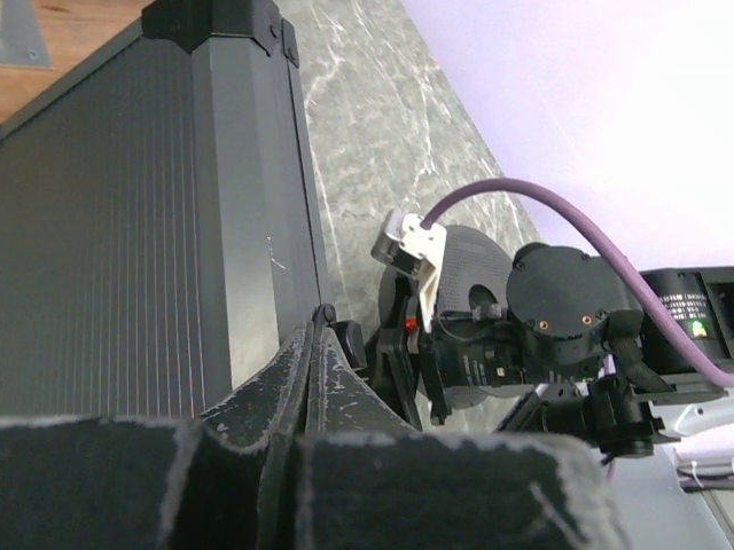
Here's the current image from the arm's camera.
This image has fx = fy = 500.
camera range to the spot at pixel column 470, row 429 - 56.2 centimetres
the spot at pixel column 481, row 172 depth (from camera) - 80.1 centimetres
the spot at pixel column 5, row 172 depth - 27.7 centimetres
